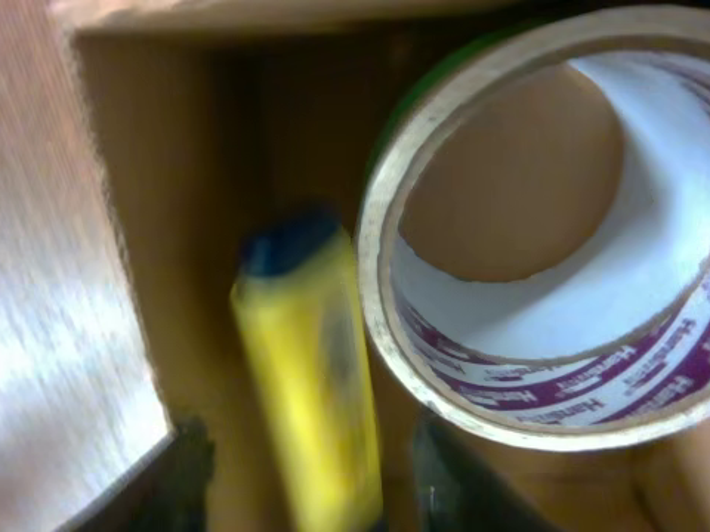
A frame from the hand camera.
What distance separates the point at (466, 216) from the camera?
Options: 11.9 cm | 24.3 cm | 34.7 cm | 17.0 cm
17.0 cm
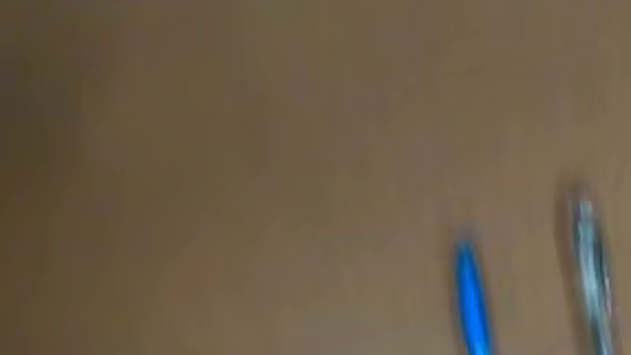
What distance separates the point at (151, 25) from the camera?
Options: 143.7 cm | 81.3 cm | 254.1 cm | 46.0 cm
46.0 cm
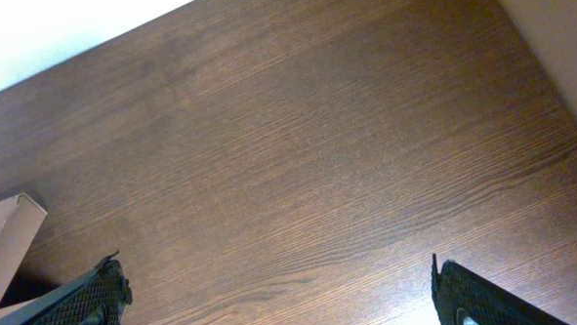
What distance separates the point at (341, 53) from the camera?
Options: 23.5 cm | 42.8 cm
42.8 cm
